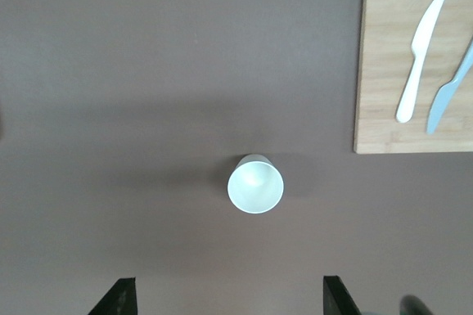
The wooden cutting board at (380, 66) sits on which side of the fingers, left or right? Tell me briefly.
My answer: right.
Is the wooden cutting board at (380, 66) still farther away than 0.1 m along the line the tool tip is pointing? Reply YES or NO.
YES
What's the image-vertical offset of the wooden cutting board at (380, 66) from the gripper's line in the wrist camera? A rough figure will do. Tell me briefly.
Target offset 0.17 m up.
